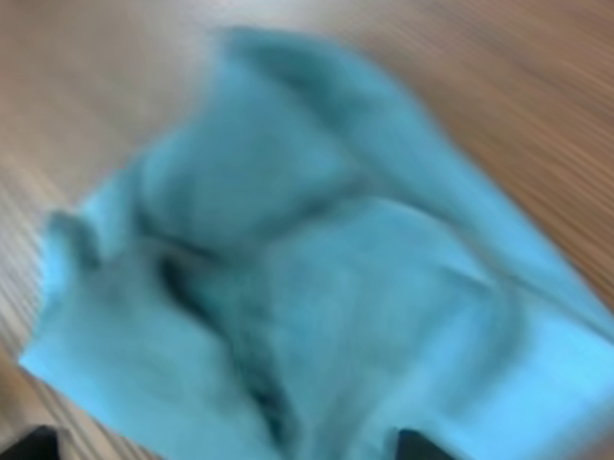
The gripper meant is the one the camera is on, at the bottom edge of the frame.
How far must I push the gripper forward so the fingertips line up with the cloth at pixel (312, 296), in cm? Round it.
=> 13 centimeters
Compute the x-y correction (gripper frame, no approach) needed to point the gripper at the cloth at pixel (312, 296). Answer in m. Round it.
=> right by 0.04 meters, down by 0.04 meters
